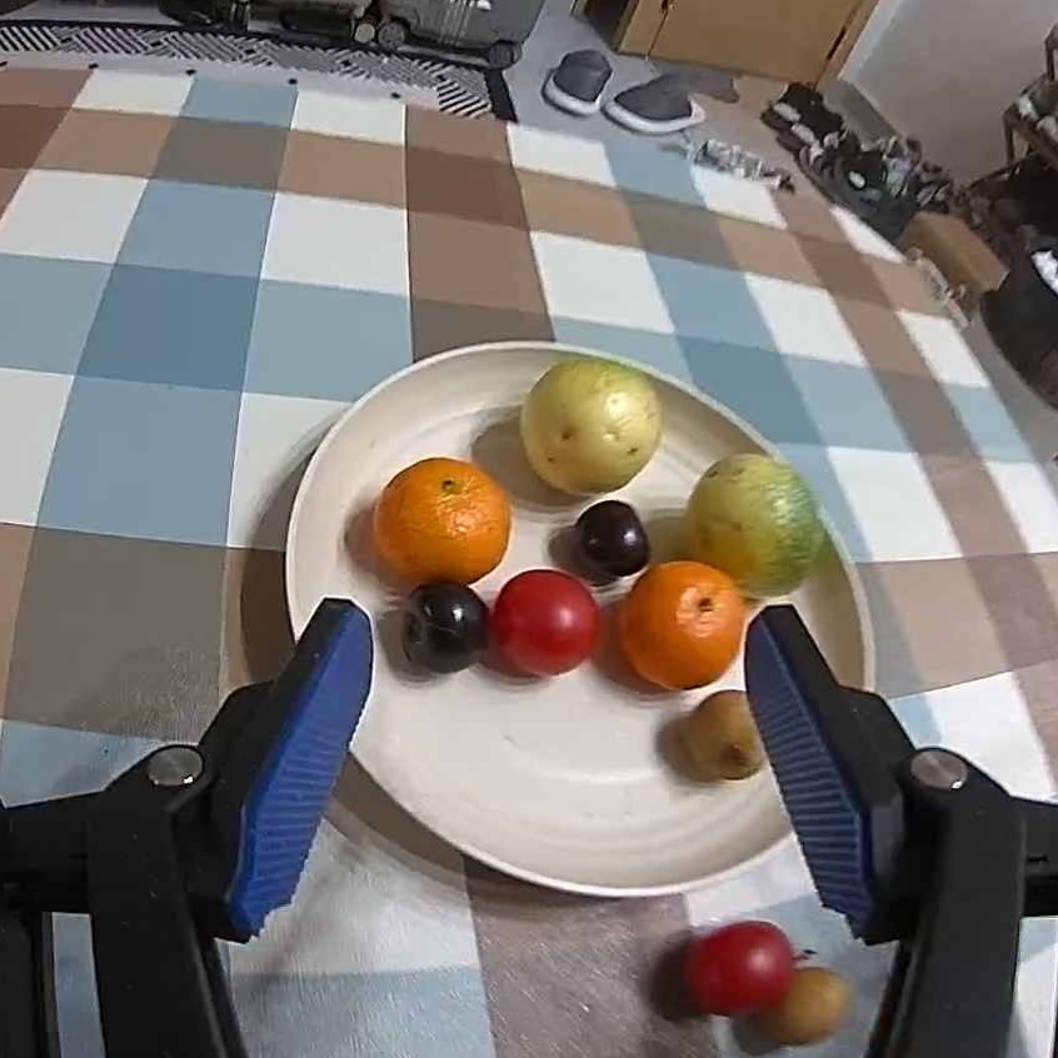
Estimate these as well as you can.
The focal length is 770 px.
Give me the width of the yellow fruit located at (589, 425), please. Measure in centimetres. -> 4.9 centimetres
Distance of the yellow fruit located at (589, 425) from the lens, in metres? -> 0.249 metres
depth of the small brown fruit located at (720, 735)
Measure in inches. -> 8.3 inches
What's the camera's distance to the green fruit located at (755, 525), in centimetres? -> 24.7 centimetres
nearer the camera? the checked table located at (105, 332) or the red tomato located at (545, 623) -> the red tomato
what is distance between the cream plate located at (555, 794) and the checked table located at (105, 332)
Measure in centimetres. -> 23.1 centimetres
